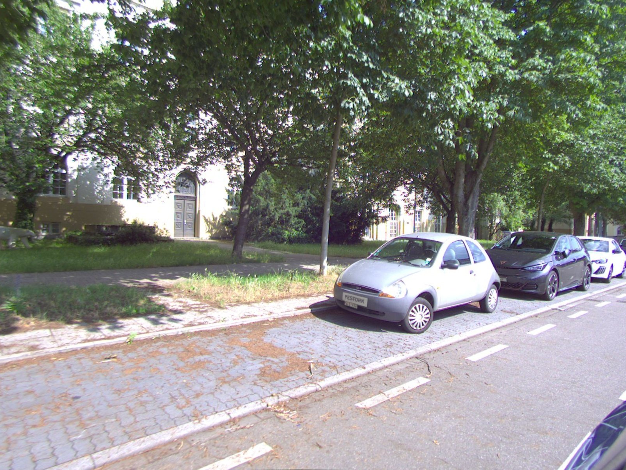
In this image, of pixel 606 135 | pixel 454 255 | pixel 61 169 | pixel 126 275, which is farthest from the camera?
pixel 61 169

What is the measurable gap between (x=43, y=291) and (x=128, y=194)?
2333 cm

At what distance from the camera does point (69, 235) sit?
20.1m

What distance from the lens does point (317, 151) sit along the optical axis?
50.2 feet

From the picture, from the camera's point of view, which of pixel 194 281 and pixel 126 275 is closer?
pixel 194 281

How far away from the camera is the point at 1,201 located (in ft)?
64.9

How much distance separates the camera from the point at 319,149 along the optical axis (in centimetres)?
1495

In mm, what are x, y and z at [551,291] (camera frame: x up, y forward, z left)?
(-1234, 8988, -5381)

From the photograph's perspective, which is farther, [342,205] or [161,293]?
[342,205]

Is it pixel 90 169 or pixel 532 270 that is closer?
pixel 532 270

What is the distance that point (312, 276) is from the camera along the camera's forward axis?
31.8 feet

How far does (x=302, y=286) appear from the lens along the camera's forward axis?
8352 mm

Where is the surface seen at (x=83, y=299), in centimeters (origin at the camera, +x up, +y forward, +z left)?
(-93, 572, 344)

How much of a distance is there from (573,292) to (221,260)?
9.85 metres

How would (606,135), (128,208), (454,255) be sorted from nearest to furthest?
(454,255) < (606,135) < (128,208)

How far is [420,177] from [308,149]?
12.1m

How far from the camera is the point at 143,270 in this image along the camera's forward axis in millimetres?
9657

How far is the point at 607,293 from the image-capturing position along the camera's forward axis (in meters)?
10.6

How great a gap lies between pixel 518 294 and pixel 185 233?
74.1ft

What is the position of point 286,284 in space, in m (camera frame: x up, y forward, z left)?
(-1.04, 8.45, 0.59)

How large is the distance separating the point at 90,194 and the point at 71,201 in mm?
1083

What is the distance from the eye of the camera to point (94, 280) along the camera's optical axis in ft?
26.7

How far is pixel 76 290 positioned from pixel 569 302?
33.3 ft
